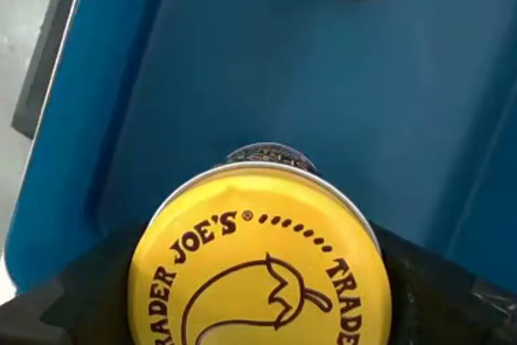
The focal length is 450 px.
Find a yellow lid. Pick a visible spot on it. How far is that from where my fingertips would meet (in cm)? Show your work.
Where the fingertips would meet: pixel (250, 238), depth ≈ 11.0 cm
Yellow lid: pixel (261, 290), depth ≈ 7.7 cm
Forward = object depth - fingertip depth = 7.7 - 11.0 = -3.3 cm
Right of the fingertips ≈ -0.1 cm
Down from the fingertips ≈ 0.3 cm
Straight-line distance = √(forward² + right² + down²) = √((-3.3)² + (-0.1)² + 0.3²) = 3.3 cm
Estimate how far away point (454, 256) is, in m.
0.202
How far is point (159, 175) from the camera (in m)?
0.221
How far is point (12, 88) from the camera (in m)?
1.115
